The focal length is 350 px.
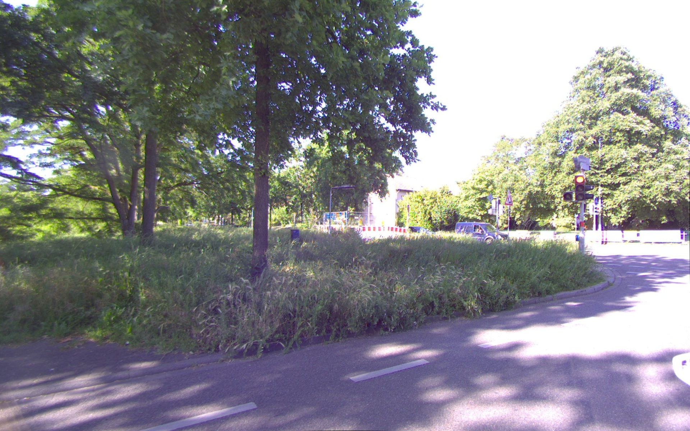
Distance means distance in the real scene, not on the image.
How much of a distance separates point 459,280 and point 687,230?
40.2 metres

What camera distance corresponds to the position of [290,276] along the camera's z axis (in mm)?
6508

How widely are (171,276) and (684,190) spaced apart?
33.2m

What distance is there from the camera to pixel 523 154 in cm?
5597

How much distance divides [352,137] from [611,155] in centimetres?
2855

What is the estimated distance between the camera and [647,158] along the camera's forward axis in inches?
1078

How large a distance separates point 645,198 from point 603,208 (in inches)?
132

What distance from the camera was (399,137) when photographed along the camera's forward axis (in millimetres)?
7091

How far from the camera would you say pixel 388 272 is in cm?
707

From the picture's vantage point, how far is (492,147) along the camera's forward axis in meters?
57.3

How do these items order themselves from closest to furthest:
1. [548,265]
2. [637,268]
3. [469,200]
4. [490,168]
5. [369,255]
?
[369,255] < [548,265] < [637,268] < [469,200] < [490,168]

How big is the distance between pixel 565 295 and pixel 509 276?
1.55 metres

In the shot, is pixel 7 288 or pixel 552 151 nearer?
pixel 7 288

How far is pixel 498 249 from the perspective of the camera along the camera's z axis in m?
9.53

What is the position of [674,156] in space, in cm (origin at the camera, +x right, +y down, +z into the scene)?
(2337, -428, 2531)

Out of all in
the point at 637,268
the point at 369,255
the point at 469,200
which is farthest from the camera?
the point at 469,200

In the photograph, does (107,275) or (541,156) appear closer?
(107,275)

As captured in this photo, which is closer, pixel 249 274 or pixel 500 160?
pixel 249 274

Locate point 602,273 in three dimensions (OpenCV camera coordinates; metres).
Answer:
(7.94, 1.66, 11.05)

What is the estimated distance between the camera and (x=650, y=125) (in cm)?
2921

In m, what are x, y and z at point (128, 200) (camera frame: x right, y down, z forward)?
(-12.80, -0.97, 20.64)

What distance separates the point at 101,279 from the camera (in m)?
5.57

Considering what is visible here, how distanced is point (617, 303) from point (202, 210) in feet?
262
